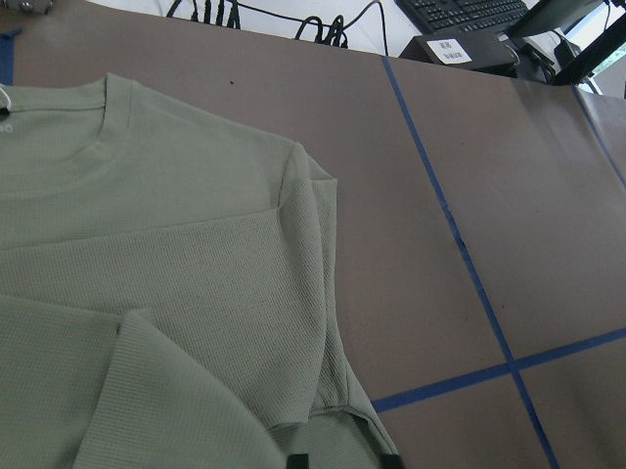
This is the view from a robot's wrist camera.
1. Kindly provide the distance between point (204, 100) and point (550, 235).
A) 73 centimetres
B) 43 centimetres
B
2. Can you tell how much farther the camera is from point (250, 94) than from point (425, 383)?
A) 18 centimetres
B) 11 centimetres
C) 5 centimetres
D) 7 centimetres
D
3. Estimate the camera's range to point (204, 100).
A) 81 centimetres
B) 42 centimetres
B
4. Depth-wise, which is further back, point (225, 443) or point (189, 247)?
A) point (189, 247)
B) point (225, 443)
A
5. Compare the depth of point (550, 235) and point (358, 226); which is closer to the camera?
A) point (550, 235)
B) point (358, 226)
B
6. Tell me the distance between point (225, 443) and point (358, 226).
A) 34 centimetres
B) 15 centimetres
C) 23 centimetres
C
